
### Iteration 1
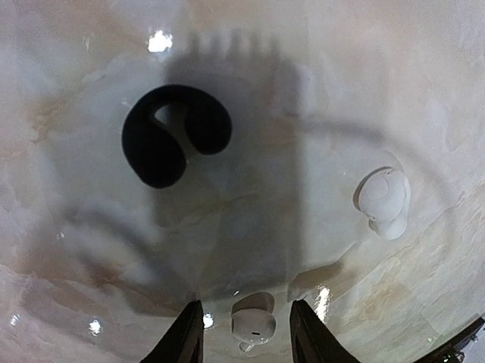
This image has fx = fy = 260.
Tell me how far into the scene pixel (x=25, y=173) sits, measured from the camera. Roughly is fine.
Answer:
0.06 m
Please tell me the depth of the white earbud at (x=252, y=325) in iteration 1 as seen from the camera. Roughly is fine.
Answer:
0.09 m
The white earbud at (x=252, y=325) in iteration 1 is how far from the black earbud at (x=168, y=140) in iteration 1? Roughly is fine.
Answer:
0.07 m

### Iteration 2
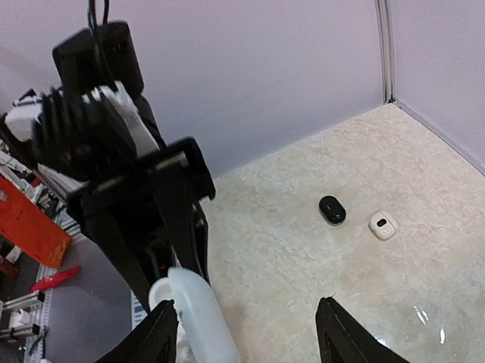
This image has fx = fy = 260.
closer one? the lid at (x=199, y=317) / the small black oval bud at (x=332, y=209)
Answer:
the lid
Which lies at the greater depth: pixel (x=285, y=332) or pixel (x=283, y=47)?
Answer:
pixel (x=283, y=47)

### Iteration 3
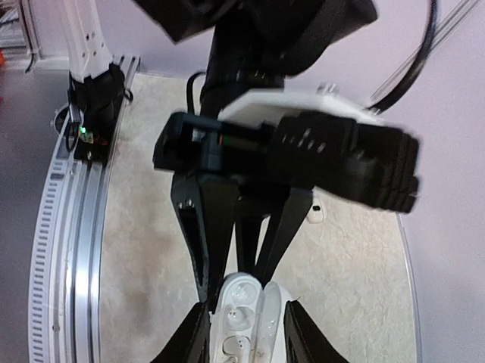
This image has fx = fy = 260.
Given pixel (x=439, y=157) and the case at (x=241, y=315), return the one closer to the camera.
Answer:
the case at (x=241, y=315)
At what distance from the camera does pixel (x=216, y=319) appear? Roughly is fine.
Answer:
0.13 m
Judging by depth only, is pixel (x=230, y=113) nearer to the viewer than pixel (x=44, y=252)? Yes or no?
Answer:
yes
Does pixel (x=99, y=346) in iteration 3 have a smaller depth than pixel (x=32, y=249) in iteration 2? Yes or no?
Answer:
yes
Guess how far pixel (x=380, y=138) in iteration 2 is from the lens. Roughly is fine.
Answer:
0.59 m
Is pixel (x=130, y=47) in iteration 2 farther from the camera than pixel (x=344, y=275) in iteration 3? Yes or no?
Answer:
no
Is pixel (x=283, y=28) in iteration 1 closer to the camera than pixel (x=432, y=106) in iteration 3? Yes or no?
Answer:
yes
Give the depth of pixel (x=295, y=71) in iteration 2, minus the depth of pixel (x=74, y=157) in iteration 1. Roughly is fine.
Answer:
0.54 m
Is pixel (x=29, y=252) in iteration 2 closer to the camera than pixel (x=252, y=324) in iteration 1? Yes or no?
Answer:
no
